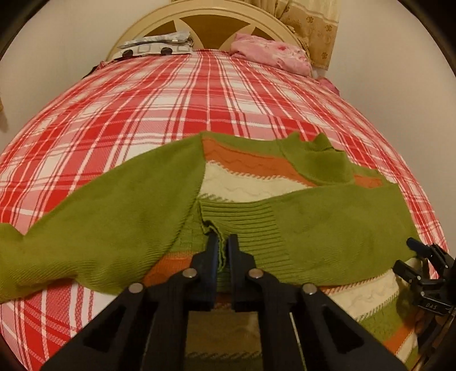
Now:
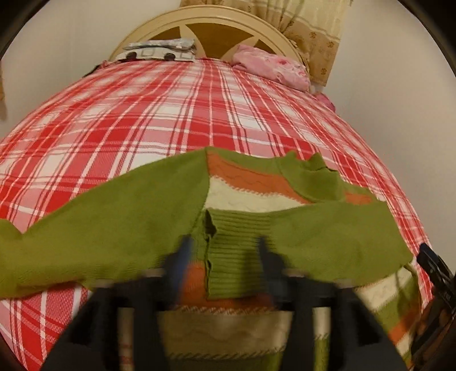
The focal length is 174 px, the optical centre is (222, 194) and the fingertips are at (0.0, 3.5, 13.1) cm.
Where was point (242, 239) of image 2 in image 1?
[241, 227]
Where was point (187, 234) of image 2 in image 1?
[181, 223]
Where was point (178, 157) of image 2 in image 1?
[172, 144]
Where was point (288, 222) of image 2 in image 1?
[293, 207]
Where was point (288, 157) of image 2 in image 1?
[291, 138]
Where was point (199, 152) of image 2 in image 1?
[195, 138]
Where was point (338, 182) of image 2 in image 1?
[345, 163]
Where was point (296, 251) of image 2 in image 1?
[302, 238]
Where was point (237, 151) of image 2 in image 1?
[236, 135]
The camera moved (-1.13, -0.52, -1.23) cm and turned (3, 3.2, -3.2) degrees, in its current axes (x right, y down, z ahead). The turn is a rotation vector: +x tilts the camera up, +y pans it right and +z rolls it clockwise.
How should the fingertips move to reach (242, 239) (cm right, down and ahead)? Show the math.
Same point in image 1: (241, 227)
Lens distortion: small
With the camera's turn undone = (241, 227) rotated by (-3, -3.2, 3.2) degrees = (229, 237)
Shift in x = 229 - 242 = -13 px
Pixels from centre = 229 - 222 = 7 px
Depth = (focal length * move right - pixels from centre * move ahead) / shift = (174 * (-1.13) - 7 * (-1.23)) / (-13) = (-196.62 - (-8.61)) / (-13) = -188.01 / (-13) = 14.5 cm
Right of the camera ~ 1.7 cm
Down from the camera ~ 3.9 cm
From the fingertips = (right, down, depth) - fingertips = (1.7, 3.9, 14.5) - (0.0, 3.5, 13.1) = (1.7, 0.4, 1.4) cm
Between the fingers? maybe
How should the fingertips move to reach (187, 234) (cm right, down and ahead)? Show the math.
Same point in image 1: (181, 223)
Lens distortion: small
With the camera's turn undone = (181, 223) rotated by (-3, -3.2, 3.2) degrees = (168, 230)
Shift in x = 168 - 187 = -19 px
Pixels from centre = 168 - 222 = -54 px
Depth = (focal length * move right - pixels from centre * move ahead) / shift = (174 * (-1.13) - (-54) * (-1.23)) / (-19) = (-196.62 - 66.42) / (-19) = -263.04 / (-19) = 13.8 cm
Right of the camera = (x - centre x) * depth / focal length = (187 - 222) * 13.8 / 174 = -2.8 cm
Down from the camera = (y - centre y) * depth / focal length = (234 - 194) * 13.8 / 174 = 3.2 cm
From the fingertips = (right, down, depth) - fingertips = (-2.8, 3.2, 13.8) - (0.0, 3.5, 13.1) = (-2.8, -0.3, 0.7) cm
Between the fingers? maybe
